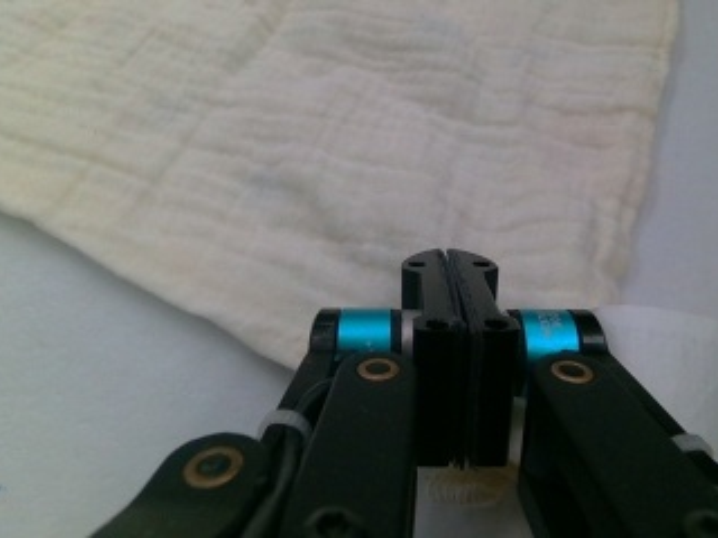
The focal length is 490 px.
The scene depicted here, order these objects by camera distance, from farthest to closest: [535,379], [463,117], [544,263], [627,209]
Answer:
[463,117] > [627,209] > [544,263] > [535,379]

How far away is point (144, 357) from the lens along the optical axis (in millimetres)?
121

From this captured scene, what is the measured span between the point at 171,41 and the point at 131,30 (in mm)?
19

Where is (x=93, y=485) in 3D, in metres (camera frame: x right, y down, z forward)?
(-0.056, 0.046, 0.107)

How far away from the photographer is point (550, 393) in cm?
6.4

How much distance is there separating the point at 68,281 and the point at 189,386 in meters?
0.047

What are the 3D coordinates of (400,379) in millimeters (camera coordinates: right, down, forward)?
(6, 16, 69)

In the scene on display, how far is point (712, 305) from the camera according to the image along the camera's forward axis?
11.4 centimetres

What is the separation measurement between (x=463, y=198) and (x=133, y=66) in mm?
126

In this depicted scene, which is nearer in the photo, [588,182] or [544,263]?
[544,263]

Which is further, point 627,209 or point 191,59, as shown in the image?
point 191,59

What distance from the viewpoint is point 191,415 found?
0.112 meters

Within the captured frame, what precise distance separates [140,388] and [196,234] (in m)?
0.043

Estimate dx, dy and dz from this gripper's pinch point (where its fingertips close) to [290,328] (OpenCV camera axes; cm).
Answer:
(-3.5, 0.7, 0.8)

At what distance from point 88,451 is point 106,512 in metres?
0.014

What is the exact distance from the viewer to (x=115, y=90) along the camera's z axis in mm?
170

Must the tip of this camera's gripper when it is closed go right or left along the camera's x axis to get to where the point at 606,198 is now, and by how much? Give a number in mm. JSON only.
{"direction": "right", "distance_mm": 51}

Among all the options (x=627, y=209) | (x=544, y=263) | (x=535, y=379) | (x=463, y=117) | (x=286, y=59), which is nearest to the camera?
(x=535, y=379)

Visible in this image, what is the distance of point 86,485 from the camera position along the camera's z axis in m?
0.108

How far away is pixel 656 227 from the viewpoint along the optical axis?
126 mm

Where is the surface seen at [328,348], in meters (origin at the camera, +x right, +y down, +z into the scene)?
(-0.005, 0.014, 0.084)

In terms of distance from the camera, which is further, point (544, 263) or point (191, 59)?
point (191, 59)

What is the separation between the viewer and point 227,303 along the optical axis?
4.95 inches

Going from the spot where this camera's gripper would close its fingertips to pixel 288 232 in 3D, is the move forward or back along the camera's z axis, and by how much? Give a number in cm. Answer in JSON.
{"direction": "forward", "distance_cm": 2.2}

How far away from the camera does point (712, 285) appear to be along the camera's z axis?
0.116 meters

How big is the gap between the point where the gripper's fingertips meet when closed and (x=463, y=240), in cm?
1.7
